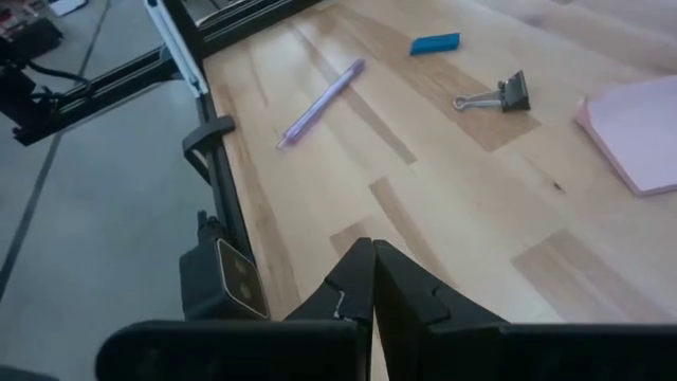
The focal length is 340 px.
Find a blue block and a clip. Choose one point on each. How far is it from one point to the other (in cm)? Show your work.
Blue block: at (442, 42), depth ≈ 34.4 cm
Clip: at (509, 98), depth ≈ 26.5 cm
Difference across the image ≈ 8.3 cm
Depth difference = 34.4 - 26.5 = 7.9 cm
Total distance = √(difference across the image² + depth difference²) = √(8.3² + 7.9²) = 11.5 cm
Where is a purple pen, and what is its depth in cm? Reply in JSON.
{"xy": [292, 135], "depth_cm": 32.0}
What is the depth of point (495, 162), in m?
0.240
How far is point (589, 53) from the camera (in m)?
0.282
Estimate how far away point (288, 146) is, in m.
0.318
